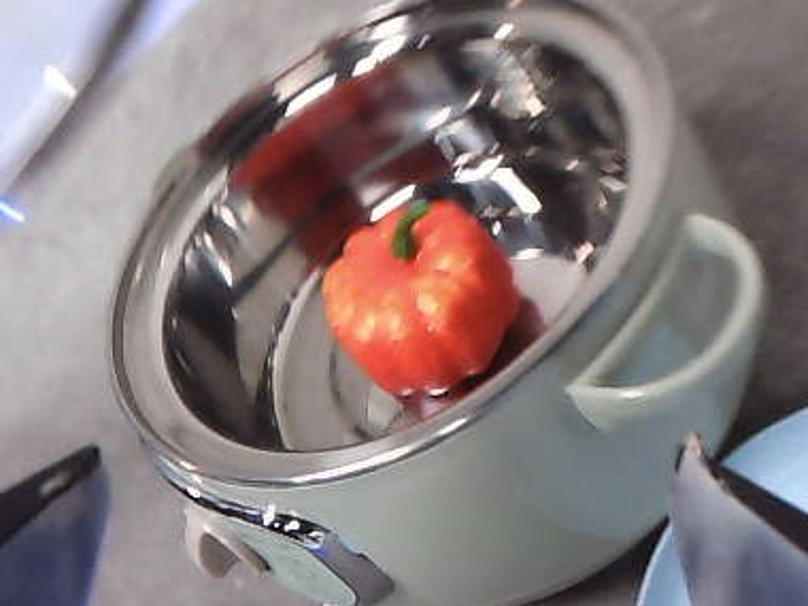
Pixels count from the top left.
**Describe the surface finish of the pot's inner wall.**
Smooth, shiny and mirror-like

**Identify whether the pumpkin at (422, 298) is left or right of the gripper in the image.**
right

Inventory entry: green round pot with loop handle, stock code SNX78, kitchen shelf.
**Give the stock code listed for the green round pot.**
SNX78

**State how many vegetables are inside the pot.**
There is one vegetable in the pot.

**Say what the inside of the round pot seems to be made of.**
It seems to be made of shiny metal, such as stainless steel.

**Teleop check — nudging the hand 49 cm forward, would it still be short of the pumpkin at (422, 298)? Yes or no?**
no

